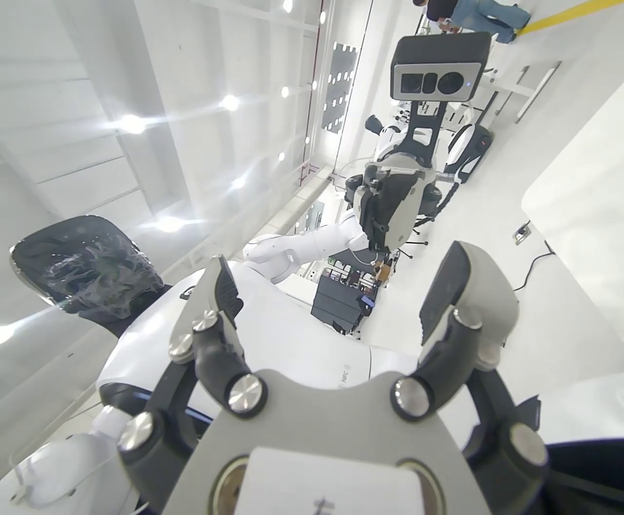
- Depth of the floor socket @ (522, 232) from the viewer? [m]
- 1.481 m or so.
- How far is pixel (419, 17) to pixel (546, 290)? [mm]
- Estimated: 7137 mm.
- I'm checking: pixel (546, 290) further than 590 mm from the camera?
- yep
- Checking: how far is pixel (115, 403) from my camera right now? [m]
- 0.313 m from the camera.
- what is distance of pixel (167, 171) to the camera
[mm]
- Depth: 4301 mm.
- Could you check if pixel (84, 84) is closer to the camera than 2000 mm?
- nope
